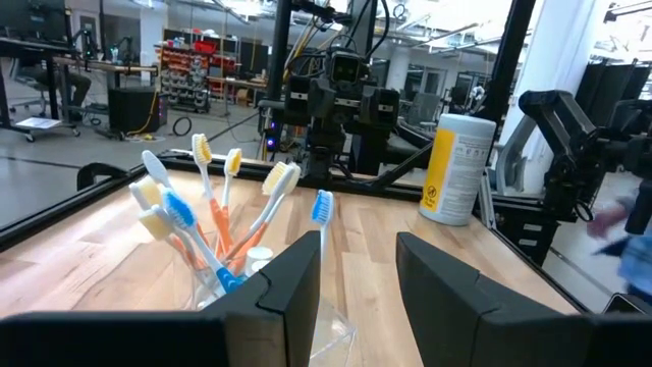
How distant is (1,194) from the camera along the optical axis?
70.40 inches

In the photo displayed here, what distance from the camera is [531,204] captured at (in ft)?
2.491

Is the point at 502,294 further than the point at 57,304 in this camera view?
No

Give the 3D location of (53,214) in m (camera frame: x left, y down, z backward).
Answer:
(0.307, 0.031, -0.363)

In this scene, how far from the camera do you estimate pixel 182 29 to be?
4042 mm

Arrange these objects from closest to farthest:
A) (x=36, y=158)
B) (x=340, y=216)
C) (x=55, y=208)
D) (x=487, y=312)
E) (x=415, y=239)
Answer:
(x=487, y=312) < (x=415, y=239) < (x=55, y=208) < (x=340, y=216) < (x=36, y=158)

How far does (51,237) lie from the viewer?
34.0cm

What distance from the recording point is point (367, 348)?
0.277 metres

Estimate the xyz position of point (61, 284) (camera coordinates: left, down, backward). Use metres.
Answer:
(0.234, 0.086, -0.285)

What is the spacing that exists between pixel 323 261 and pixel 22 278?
0.910 feet

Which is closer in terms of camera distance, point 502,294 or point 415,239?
point 502,294

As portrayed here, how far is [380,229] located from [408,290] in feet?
1.237

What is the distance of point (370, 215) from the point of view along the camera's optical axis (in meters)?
0.501

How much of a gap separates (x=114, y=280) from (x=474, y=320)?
1.095ft

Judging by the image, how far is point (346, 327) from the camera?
293mm

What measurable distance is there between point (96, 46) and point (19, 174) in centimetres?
221.4

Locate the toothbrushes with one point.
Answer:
[179, 210]

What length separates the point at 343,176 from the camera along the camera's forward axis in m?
0.637
